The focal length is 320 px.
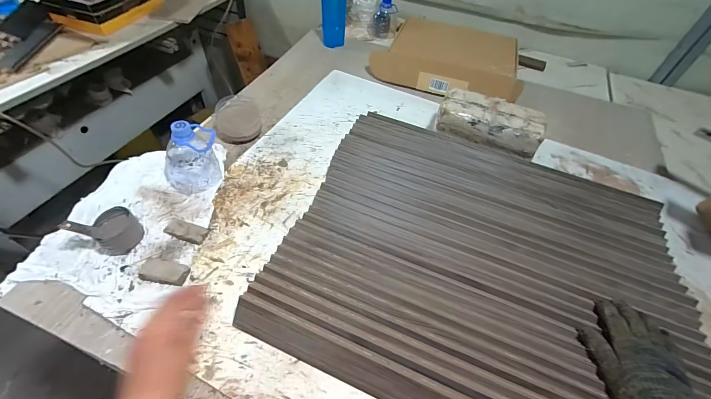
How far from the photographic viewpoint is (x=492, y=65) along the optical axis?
87.2 cm

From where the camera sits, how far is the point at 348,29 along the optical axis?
48.11 inches

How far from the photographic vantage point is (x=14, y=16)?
1085 millimetres

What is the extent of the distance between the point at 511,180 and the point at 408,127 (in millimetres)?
262

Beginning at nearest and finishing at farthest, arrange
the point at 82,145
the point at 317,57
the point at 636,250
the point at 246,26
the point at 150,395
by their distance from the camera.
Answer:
the point at 150,395 → the point at 636,250 → the point at 317,57 → the point at 82,145 → the point at 246,26

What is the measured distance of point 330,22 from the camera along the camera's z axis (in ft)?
3.451

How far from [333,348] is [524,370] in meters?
0.263

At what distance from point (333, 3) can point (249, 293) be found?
36.76 inches

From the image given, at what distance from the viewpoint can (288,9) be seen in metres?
1.616

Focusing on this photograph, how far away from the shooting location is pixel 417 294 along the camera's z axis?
1.635ft

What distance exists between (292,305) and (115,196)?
0.420m

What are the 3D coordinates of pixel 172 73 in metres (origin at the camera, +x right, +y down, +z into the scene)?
(-0.960, -0.659, 1.679)

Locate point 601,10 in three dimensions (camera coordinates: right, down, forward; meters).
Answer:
(0.789, -0.608, 1.027)

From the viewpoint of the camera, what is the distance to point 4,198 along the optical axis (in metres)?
1.195

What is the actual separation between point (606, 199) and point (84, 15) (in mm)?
1611

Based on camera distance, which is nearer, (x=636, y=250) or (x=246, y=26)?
(x=636, y=250)

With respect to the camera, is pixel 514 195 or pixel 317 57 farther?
pixel 317 57

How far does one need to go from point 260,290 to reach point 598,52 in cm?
141.8

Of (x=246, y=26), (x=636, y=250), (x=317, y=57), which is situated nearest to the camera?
(x=636, y=250)

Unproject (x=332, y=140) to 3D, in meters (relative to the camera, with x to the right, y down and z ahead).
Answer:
(-0.056, -0.145, 0.789)

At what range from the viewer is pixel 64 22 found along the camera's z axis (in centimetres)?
110.6

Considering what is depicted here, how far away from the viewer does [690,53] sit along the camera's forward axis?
3.500 feet

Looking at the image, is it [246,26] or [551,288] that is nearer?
[551,288]
